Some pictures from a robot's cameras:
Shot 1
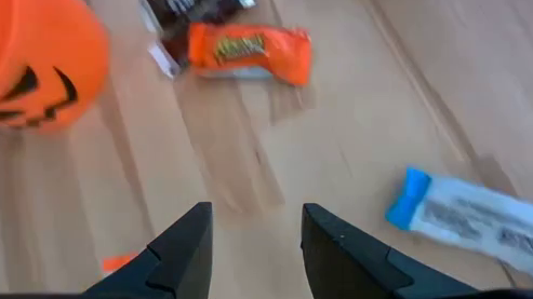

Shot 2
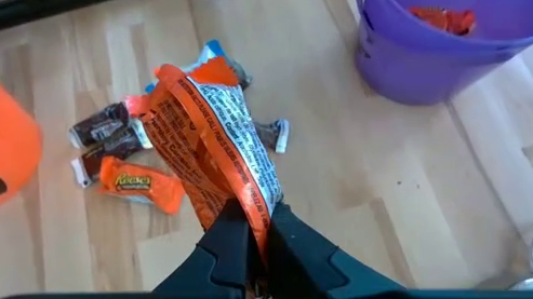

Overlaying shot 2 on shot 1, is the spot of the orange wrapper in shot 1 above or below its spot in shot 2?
Above

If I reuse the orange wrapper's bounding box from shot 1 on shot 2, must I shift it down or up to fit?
Down

